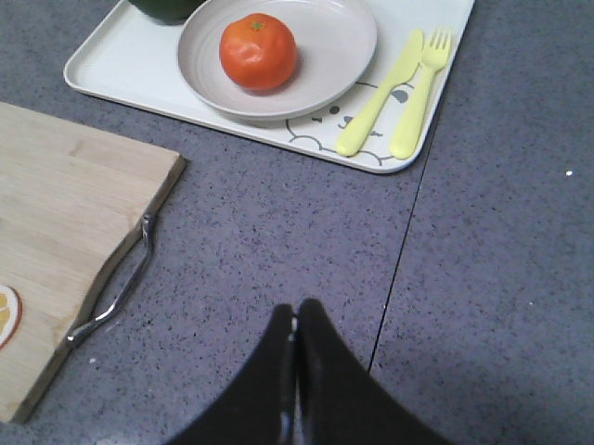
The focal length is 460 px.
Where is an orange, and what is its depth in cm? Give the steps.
Location: (258, 52)
Endpoints: (221, 65), (294, 41)
Size in the image = √((294 − 221)² + (65 − 41)²) = 77 px
Real size ≈ 7.1 cm
Depth = focal length × real size / size in the image = 460 × 7.1 / 77 = 42.4 cm
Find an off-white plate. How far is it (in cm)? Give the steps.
Location: (339, 36)
Endpoints: (178, 60), (370, 60)
Size in the image = 370 − 178 = 192 px
Real size ≈ 19.0 cm
Depth = focal length × real size / size in the image = 460 × 19.0 / 192 = 45.5 cm
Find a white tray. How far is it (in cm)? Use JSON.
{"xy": [122, 66], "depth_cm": 49.6}
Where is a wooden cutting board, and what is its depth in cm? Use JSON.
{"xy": [56, 214], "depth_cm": 38.9}
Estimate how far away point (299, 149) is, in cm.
40.3
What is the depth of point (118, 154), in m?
0.415
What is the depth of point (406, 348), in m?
0.321
